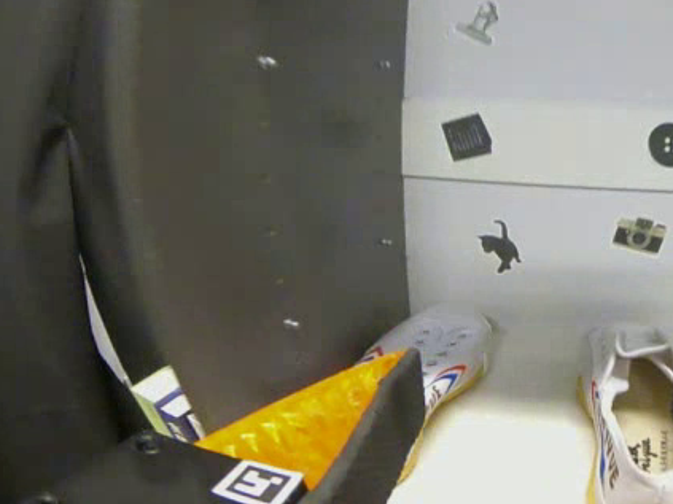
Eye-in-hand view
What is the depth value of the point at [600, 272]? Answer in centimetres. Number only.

41.0

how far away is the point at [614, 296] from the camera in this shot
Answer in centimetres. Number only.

41.3

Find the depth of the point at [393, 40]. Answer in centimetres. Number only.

38.0

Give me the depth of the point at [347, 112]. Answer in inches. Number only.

13.2

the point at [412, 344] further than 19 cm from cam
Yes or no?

yes

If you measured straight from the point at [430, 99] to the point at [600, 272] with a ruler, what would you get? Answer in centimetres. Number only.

22.7

